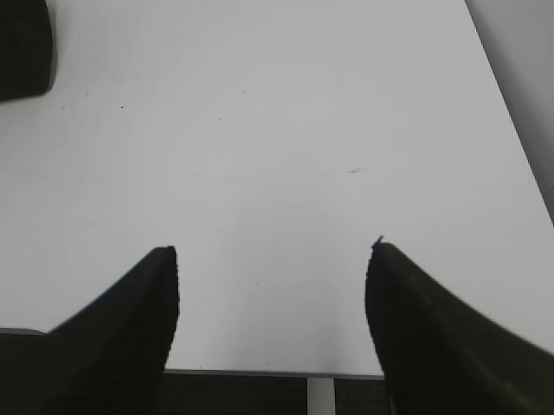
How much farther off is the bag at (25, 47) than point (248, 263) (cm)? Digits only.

5.2

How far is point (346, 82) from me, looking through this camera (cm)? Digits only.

44.1

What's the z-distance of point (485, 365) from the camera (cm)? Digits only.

6.6

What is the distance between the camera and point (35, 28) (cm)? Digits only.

38.4

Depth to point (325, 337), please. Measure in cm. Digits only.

29.8

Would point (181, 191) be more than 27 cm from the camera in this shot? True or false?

True

